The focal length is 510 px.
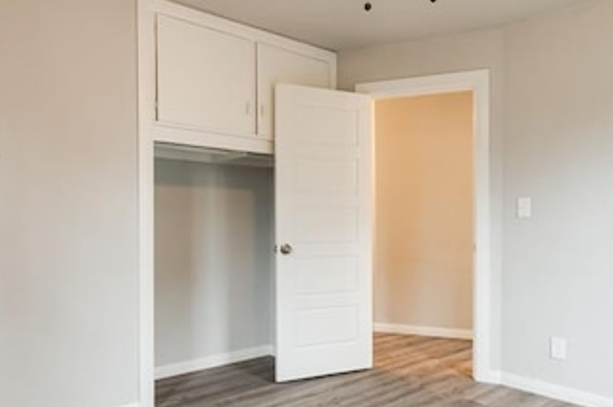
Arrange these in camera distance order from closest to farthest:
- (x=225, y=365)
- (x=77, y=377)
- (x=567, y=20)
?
(x=77, y=377)
(x=567, y=20)
(x=225, y=365)

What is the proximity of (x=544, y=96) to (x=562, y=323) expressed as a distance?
57.2 inches

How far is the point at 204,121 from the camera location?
3.29 meters

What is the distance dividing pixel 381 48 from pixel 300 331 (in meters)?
2.20

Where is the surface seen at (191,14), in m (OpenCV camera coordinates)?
(-0.71, -1.17, 3.24)

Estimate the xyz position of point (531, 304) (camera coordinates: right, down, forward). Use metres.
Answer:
(1.49, 0.67, 3.34)

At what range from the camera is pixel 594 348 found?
3033mm

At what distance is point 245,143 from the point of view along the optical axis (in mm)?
3487

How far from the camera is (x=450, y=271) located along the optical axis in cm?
493

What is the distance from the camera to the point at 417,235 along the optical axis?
5137mm

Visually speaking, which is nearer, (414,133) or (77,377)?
(77,377)

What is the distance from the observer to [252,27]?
140 inches

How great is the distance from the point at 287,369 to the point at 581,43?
2822 mm

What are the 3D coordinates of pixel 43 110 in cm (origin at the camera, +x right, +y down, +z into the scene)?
(-134, -47, 265)

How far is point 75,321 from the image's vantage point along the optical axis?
2.73m

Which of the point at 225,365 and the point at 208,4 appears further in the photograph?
the point at 225,365

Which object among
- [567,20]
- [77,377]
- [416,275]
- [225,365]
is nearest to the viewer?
[77,377]

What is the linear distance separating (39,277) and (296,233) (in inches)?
64.3

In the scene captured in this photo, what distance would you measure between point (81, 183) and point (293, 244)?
56.5 inches

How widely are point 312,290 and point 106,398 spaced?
1486 millimetres

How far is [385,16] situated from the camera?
337 cm

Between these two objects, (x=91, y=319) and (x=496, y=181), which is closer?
(x=91, y=319)

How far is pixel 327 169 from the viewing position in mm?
3751
